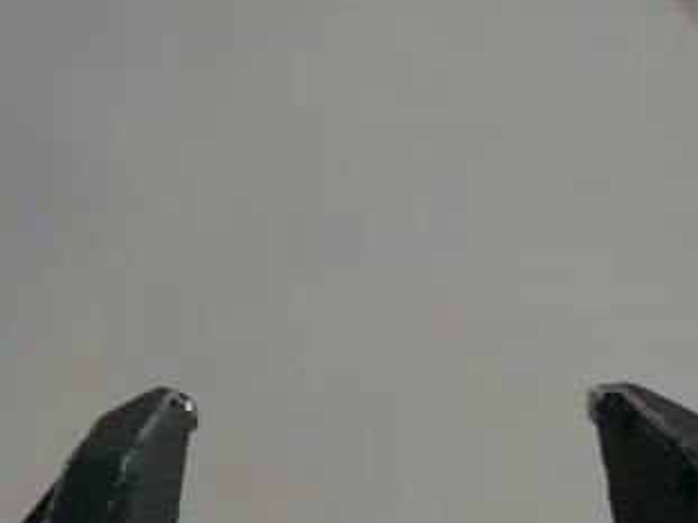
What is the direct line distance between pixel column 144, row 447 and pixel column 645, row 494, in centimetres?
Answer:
Best guess: 5.2 cm.
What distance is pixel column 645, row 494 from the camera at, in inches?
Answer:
3.8 in or so.
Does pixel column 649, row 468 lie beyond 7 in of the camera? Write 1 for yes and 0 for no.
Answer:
0
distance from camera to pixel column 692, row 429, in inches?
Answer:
It's 3.6 in away.
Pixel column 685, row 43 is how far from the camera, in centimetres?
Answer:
82.4 cm.
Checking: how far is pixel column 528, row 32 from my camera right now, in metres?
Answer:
Maybe 0.812 m.
